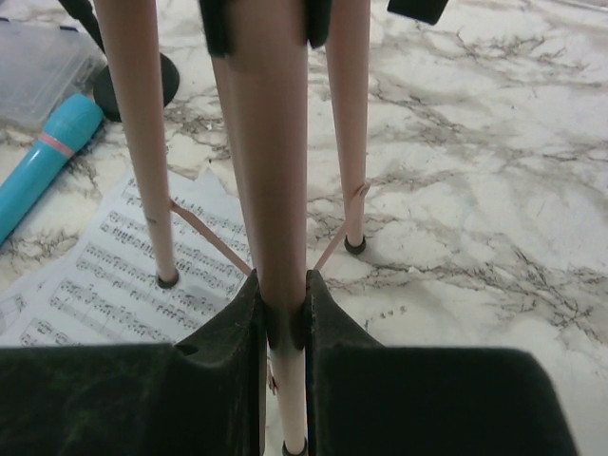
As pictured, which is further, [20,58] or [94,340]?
[20,58]

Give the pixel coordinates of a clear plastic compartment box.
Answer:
(38, 57)

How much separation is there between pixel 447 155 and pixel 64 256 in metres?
0.416

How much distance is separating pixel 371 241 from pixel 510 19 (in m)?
0.336

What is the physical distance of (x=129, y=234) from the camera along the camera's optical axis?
390 mm

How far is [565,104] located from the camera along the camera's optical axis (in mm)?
388

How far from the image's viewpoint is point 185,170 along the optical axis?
1.367ft

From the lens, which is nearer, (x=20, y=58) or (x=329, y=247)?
(x=329, y=247)

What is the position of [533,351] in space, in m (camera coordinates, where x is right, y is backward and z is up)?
(0.185, -0.300, -0.099)

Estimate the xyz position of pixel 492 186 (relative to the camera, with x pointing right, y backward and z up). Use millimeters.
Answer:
(182, -362, 43)

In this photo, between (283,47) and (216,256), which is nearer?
(283,47)

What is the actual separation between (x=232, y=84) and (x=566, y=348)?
0.344 metres

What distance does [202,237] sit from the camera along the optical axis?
0.374 m

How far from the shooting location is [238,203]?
0.383m

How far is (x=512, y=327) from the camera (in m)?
0.310

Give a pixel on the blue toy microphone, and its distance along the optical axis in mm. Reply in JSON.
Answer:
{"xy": [47, 157], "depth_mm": 410}

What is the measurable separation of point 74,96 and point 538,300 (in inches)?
20.80

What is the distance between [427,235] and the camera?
35.1 cm

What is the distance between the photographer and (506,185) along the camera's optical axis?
360 mm
